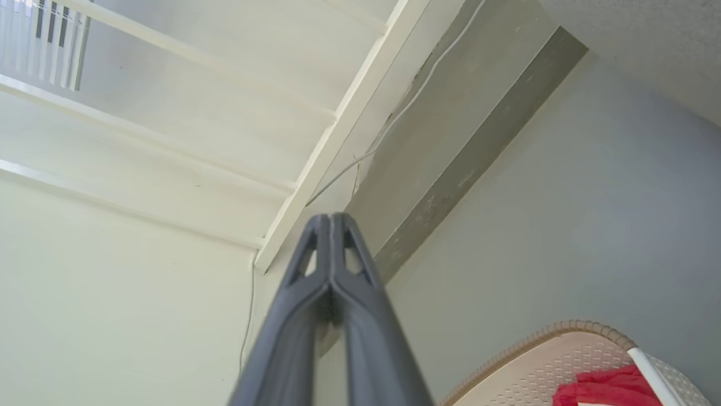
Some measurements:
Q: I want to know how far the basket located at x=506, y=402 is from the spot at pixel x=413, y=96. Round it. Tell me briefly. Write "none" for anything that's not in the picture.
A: Around 0.67 meters, point to point.
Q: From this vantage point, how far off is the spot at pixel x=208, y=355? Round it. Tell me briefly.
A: Looks like 0.93 meters.
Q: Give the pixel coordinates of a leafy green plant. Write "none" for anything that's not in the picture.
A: none
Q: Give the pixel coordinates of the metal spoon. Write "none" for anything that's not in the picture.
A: none
